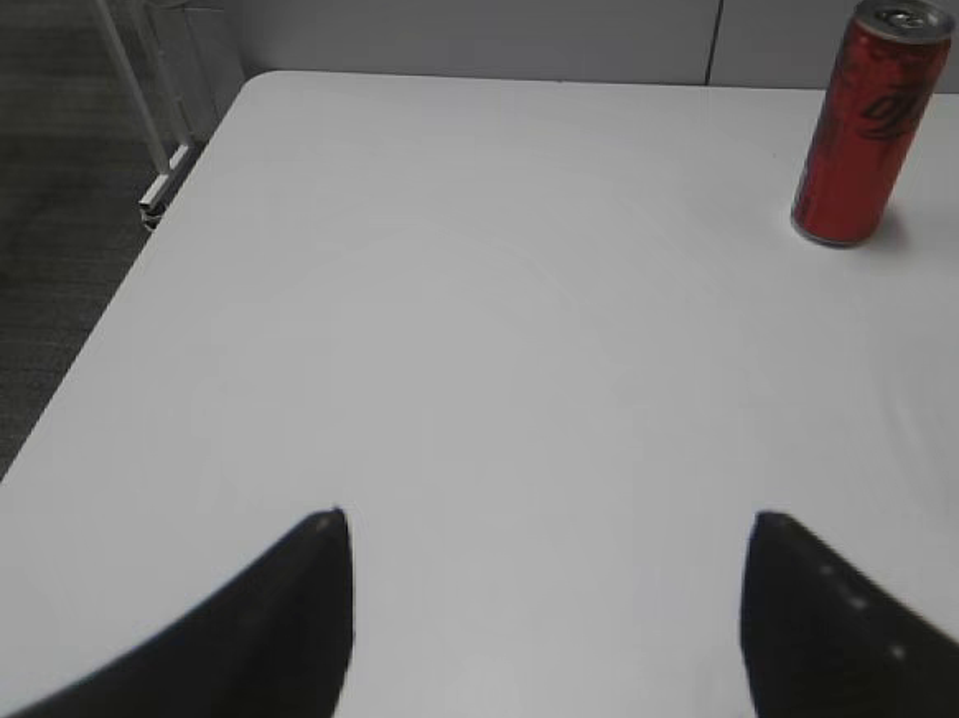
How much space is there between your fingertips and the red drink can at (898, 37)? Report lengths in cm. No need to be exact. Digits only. 42
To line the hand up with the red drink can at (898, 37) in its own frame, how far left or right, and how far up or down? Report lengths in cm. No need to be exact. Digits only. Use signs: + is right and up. [19, 8]
